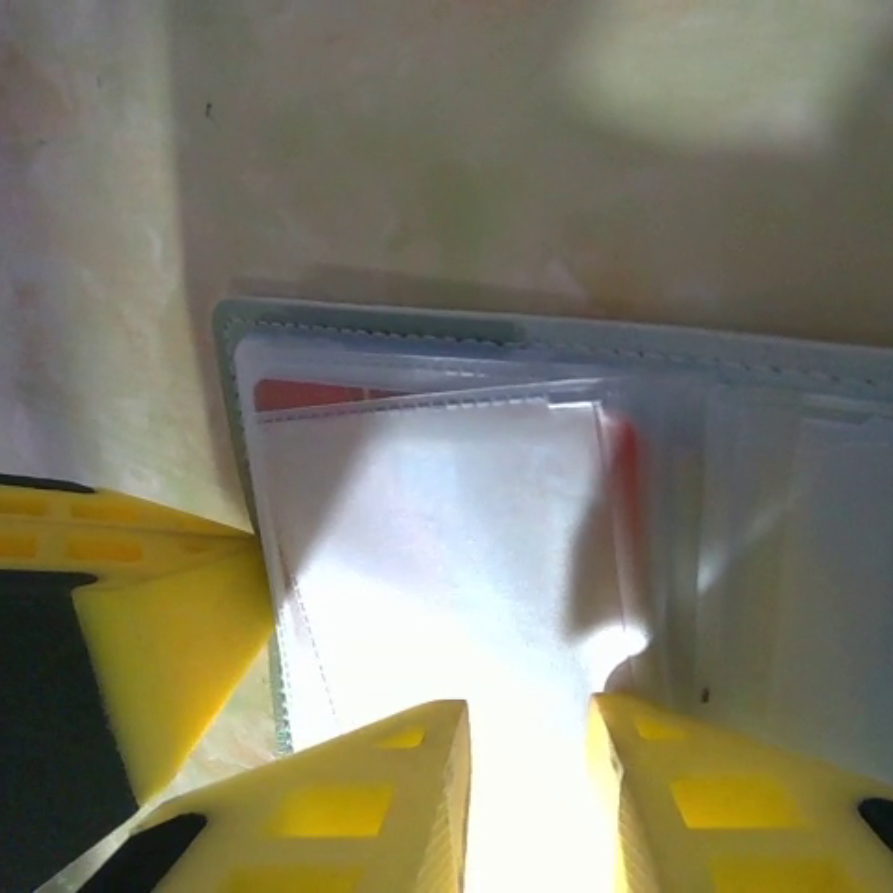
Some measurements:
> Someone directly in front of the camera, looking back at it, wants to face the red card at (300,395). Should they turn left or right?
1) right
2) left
1)
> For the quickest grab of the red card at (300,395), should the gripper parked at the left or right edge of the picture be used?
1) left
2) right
1)
